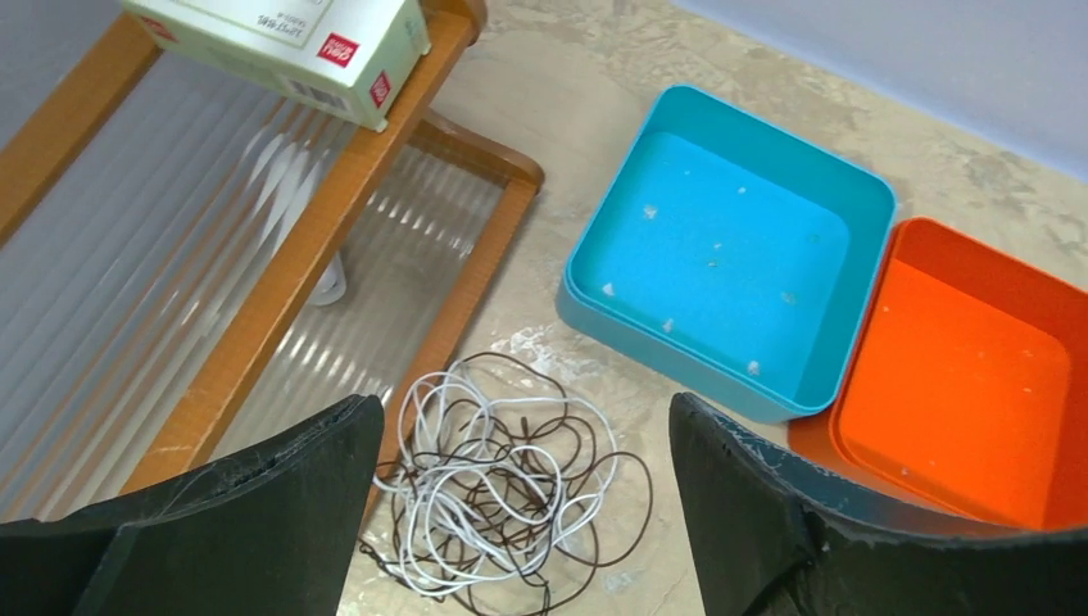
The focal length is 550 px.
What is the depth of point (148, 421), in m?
0.34
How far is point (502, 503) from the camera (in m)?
0.34
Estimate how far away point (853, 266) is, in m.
0.40
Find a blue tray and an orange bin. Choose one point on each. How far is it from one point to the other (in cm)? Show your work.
Blue tray: at (722, 266), depth ≈ 41.2 cm
Orange bin: at (953, 426), depth ≈ 39.2 cm
Difference in the image plane ≈ 19.8 cm
Depth difference = 41.2 - 39.2 = 2.0 cm
Distance = √(difference in the image plane² + depth difference²) = √(19.8² + 2.0²) = 19.9 cm
